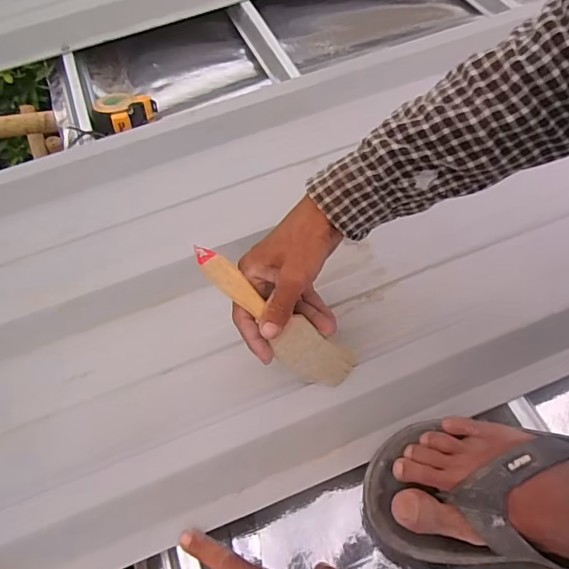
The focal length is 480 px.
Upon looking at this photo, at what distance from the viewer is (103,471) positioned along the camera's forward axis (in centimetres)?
42.4

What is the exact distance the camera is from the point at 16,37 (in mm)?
853

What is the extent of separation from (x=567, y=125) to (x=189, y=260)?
37.7 centimetres

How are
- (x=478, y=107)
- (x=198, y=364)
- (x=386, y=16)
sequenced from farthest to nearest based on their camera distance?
(x=386, y=16) > (x=198, y=364) > (x=478, y=107)

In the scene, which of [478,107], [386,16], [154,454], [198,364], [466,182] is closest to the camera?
[478,107]

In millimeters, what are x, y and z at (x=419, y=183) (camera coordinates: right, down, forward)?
(108, -81, 382)

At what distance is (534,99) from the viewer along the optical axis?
0.330 metres

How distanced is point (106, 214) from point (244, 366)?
0.935 feet

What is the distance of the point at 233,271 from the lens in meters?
0.409

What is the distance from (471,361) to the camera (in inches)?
18.00

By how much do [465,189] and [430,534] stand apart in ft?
0.930

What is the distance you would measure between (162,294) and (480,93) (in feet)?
1.210

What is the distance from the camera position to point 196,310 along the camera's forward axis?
0.524m

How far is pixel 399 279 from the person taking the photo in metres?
0.526

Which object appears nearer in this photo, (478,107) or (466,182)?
(478,107)

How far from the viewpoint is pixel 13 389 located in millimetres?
495

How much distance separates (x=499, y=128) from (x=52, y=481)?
0.469m

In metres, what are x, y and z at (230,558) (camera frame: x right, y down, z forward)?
(-0.044, 0.224, 0.392)

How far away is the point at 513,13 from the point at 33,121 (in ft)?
6.324

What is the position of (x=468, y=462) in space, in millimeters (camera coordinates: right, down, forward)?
(153, 148, 398)

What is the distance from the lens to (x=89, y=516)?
0.413 meters

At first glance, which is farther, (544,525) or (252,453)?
(252,453)
